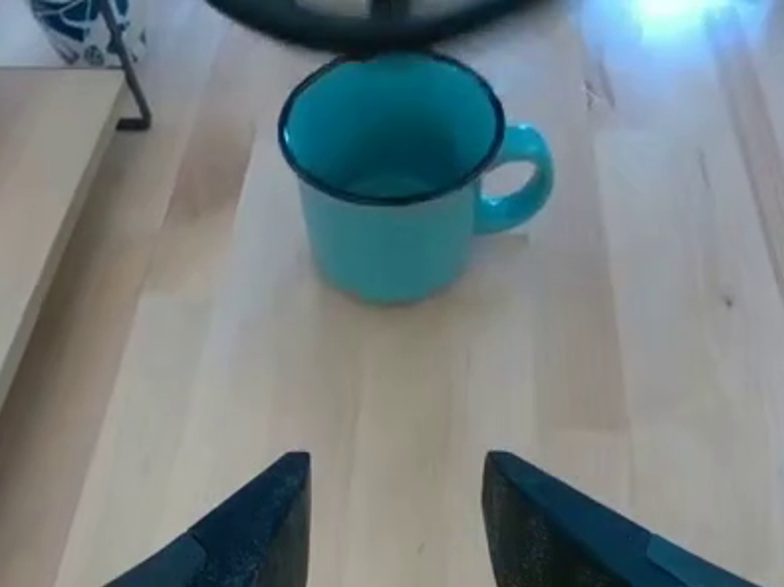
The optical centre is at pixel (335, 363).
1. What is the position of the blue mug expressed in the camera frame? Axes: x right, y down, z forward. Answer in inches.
[1.5, -5.3, 15.0]
